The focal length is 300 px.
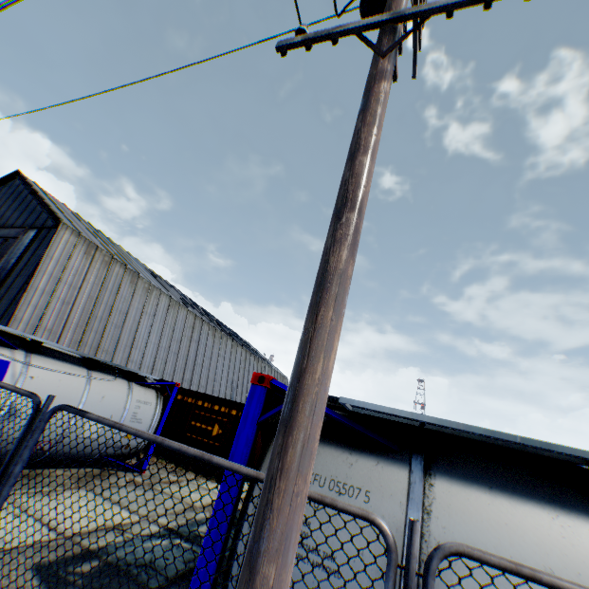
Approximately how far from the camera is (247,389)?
144ft

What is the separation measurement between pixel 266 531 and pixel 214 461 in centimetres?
136

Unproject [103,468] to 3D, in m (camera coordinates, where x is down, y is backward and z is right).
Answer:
(5.47, -9.55, -5.99)

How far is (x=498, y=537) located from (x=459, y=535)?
29 cm

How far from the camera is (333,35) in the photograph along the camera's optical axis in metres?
2.96

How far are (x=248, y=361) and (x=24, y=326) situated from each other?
2999 centimetres

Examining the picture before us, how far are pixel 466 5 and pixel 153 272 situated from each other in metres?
42.3

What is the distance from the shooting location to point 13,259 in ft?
70.4

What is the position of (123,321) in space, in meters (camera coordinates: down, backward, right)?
(2.21, -25.01, -13.99)

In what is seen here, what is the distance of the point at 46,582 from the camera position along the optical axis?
3.92 meters

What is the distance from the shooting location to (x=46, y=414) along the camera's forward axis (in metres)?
3.30

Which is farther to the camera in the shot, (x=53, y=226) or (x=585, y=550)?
(x=53, y=226)

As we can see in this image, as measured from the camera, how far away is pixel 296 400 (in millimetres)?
1479

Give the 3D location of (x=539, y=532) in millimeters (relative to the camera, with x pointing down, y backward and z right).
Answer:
(1875, -2353, 1926)

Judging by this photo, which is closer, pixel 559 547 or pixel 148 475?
pixel 559 547

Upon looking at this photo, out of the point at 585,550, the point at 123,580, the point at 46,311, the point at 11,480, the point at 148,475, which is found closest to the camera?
the point at 585,550

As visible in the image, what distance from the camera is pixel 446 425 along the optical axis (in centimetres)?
286

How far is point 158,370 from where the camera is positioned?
92.0 feet

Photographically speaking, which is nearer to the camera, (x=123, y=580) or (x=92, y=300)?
(x=123, y=580)

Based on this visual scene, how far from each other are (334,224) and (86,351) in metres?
25.2

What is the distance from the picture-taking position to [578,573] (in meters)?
2.15

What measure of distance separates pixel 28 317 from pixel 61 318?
6.20 ft

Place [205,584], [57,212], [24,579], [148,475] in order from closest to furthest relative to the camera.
[205,584], [24,579], [148,475], [57,212]
